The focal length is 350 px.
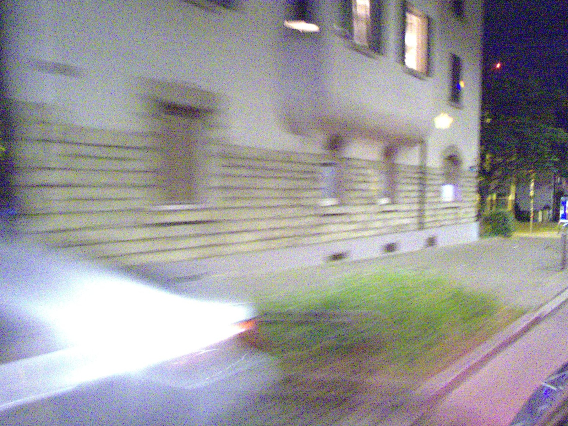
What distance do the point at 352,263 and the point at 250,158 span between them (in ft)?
11.5

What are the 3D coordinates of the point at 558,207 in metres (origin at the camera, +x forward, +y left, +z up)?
(41.86, -31.55, 0.66)

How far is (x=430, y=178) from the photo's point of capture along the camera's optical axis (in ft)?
39.0

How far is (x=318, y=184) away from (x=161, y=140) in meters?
3.69

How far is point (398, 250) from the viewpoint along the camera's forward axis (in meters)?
10.5

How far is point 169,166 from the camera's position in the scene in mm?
5927

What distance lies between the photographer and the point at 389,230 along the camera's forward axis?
10.3 meters

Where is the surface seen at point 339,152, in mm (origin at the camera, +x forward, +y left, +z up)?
(8956, -1405, 1463)

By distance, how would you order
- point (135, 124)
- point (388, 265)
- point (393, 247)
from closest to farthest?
1. point (135, 124)
2. point (388, 265)
3. point (393, 247)

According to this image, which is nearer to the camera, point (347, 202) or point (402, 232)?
point (347, 202)

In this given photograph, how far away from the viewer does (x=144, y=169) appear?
5.39 metres

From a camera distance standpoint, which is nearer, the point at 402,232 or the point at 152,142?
the point at 152,142

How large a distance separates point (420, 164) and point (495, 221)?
9.04 m

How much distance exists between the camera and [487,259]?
965cm

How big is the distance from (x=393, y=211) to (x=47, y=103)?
877 cm

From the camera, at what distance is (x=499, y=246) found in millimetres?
12615

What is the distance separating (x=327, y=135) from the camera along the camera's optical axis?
809cm

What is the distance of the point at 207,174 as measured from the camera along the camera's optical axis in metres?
6.34

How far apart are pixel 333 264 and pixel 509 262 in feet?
15.3

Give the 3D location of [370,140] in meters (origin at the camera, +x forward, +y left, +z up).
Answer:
(9.17, -2.22, 1.82)

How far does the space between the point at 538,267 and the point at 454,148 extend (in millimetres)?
5419

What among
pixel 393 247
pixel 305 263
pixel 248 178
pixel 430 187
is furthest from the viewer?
pixel 430 187

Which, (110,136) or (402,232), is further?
(402,232)
